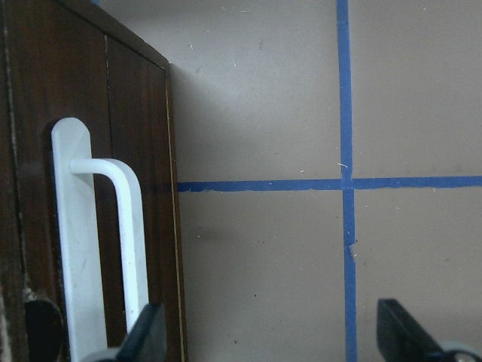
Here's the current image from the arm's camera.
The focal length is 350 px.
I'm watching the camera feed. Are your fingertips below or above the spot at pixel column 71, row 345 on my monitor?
Above
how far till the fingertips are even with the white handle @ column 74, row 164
1.7 cm
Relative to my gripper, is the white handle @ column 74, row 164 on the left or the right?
Left
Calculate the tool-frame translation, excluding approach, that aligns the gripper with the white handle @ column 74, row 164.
9.5 cm left; 6.5 cm up
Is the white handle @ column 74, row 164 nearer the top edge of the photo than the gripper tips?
Yes
